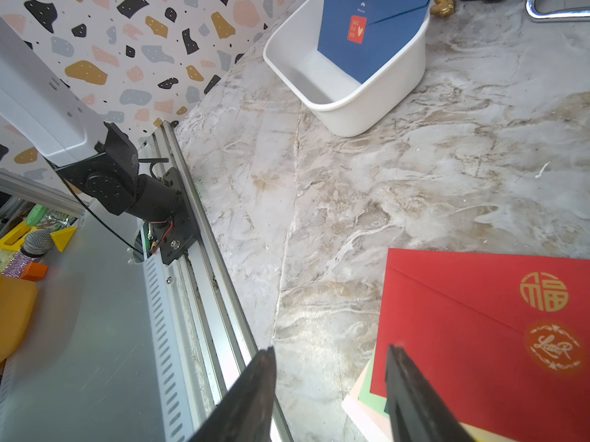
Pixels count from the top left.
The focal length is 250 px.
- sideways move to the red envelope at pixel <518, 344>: 13 cm to the right
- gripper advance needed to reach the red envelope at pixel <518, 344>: 5 cm
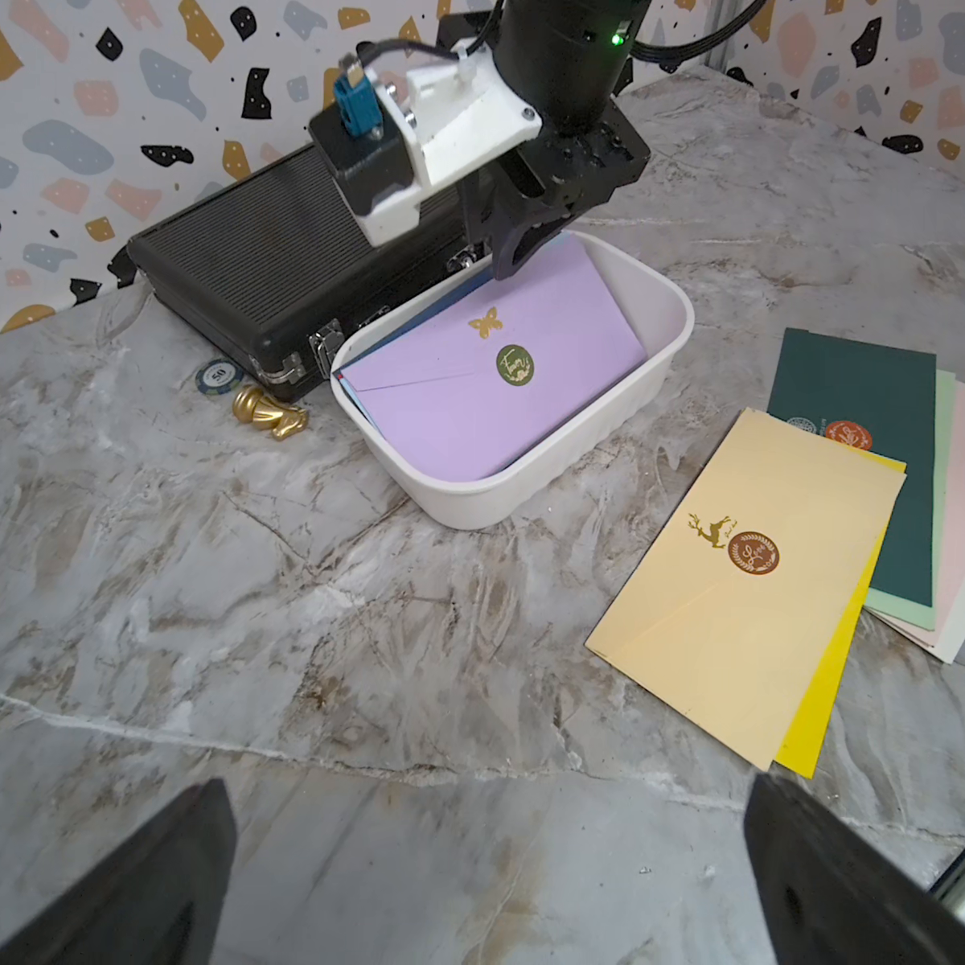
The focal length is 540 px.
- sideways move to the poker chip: 22 cm to the left
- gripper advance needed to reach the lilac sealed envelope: 29 cm
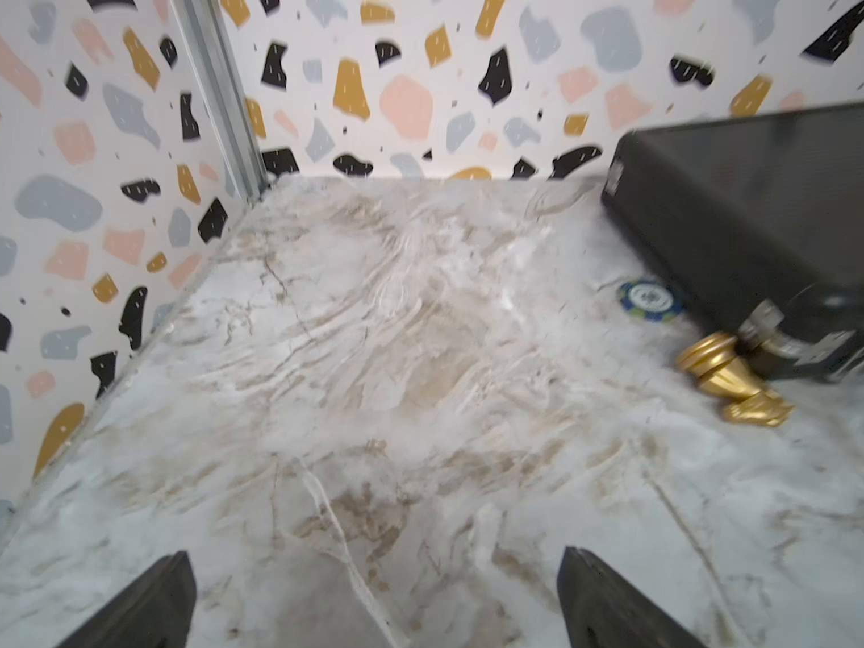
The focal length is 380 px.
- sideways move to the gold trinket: 19 cm to the right
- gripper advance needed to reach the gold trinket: 12 cm
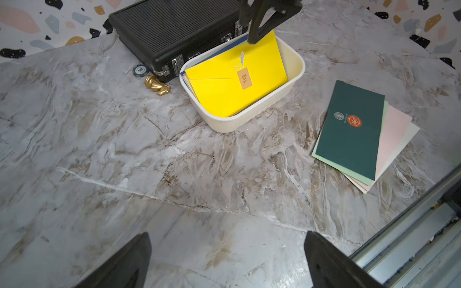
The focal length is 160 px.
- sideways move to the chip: 21 cm to the left
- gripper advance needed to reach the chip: 37 cm
